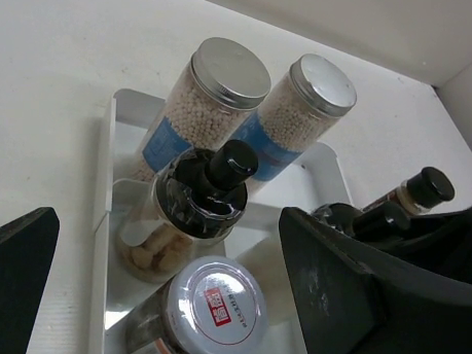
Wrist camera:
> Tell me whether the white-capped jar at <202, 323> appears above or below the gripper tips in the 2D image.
In the 2D image, the white-capped jar at <202, 323> is below the gripper tips.
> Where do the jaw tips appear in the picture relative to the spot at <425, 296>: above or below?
The jaw tips appear above the spot at <425, 296> in the picture.
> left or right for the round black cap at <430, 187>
The answer is right.
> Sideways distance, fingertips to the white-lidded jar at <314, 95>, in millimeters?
I'd say 108 mm to the right.
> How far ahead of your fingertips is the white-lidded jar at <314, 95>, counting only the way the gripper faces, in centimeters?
Close to 15.8 cm.
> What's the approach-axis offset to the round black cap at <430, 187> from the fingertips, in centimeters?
About 15.9 cm.
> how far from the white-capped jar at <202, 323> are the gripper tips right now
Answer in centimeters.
I estimate 9.8 cm.
